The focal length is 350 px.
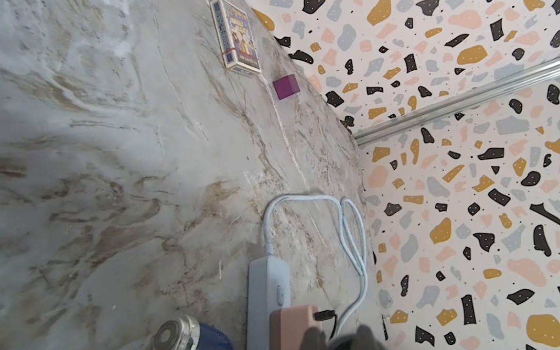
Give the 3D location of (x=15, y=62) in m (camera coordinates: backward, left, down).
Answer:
(-0.256, 0.167, -0.070)

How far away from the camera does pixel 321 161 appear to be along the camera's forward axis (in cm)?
66.0

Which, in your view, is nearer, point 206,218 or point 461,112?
point 206,218

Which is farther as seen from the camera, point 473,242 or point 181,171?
point 473,242

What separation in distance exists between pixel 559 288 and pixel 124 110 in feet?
2.490

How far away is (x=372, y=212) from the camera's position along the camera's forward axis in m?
0.866

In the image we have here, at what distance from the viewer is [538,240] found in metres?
0.645

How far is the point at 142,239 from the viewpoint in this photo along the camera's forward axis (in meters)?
0.302

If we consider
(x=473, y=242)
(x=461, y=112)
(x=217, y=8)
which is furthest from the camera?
(x=461, y=112)

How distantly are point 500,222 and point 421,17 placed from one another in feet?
1.431

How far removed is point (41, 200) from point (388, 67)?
2.141 ft

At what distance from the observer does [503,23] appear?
2.054ft

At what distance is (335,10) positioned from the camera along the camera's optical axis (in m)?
0.608

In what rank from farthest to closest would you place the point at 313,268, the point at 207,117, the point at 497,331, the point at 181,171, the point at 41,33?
the point at 497,331, the point at 313,268, the point at 207,117, the point at 181,171, the point at 41,33

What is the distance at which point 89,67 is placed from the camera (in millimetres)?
299

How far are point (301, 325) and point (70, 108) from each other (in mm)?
251

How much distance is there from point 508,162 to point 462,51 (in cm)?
25.7

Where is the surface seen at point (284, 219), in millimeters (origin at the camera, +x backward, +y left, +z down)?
(-492, -11, 55)

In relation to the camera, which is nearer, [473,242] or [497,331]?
[497,331]

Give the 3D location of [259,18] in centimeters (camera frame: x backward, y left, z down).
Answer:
(-62.1, 3.2, -26.1)

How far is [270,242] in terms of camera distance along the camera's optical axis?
0.431 meters

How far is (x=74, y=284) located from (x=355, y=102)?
2.238 ft

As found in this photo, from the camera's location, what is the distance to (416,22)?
0.626 metres
